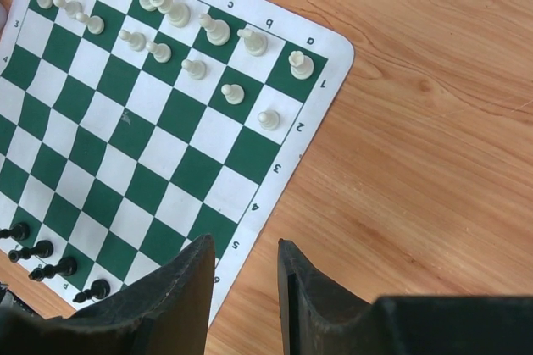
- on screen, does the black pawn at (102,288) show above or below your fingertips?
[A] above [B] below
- [B] below
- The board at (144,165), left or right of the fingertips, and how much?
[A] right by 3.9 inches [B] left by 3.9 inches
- [B] left by 3.9 inches
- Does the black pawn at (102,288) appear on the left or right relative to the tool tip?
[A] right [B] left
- [B] left
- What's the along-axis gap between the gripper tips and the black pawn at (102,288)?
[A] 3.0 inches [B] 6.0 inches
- [A] 3.0 inches
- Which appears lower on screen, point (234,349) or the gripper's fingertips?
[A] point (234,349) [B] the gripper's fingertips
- [A] point (234,349)
